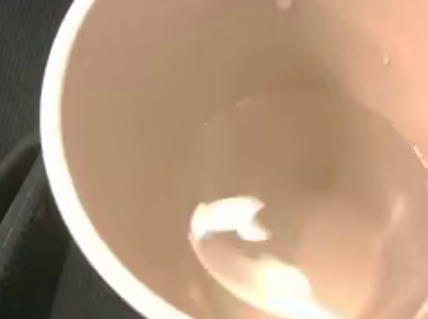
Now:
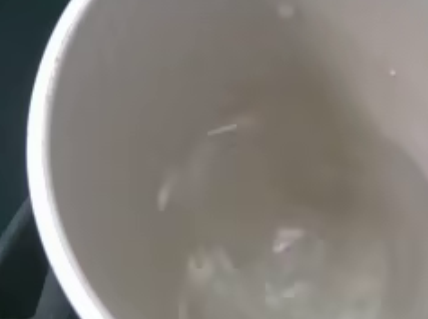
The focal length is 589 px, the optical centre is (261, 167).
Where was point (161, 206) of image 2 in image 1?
moved
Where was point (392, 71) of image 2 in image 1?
moved
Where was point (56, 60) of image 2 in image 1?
moved
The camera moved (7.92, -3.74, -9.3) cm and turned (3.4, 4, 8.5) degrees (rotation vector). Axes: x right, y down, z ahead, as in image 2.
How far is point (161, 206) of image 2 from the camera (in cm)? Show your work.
Match in image 1: it moved, so can't triangulate
Estimated depth ≈ 12.1 cm
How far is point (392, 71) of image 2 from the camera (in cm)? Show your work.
Match in image 1: it moved, so can't triangulate
Estimated depth ≈ 11.6 cm
